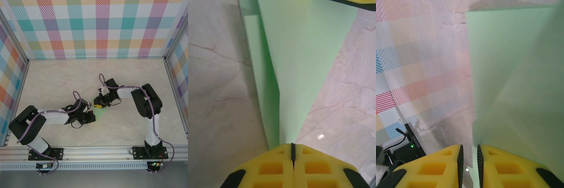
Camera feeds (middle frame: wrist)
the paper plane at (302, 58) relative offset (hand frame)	right 1 cm / up 5 cm / forward 3 cm
